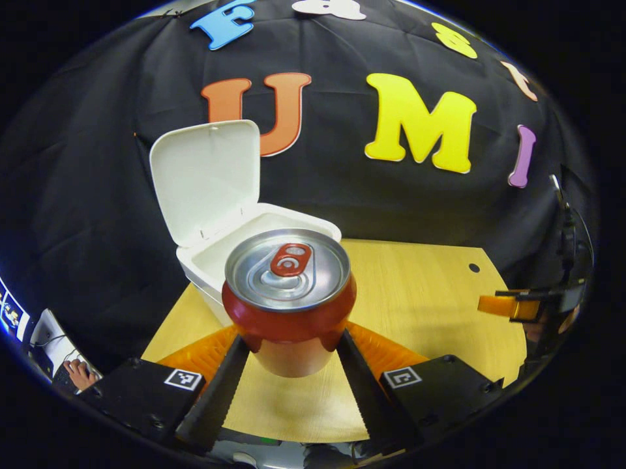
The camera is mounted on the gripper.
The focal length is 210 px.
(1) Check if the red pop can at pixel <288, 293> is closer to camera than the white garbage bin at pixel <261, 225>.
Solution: yes
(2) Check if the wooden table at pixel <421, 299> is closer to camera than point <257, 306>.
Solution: no
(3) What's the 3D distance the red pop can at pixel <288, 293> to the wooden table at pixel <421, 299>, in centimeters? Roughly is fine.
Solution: The straight-line distance between the red pop can at pixel <288, 293> and the wooden table at pixel <421, 299> is 56 centimeters.
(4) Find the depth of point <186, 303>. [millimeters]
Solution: The range from the camera to point <186, 303> is 440 millimeters.
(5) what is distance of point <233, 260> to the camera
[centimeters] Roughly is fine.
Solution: The depth of point <233, 260> is 8 centimeters.
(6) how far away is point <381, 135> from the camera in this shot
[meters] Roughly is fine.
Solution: Relative to the camera, point <381, 135> sits at a depth of 0.45 meters.
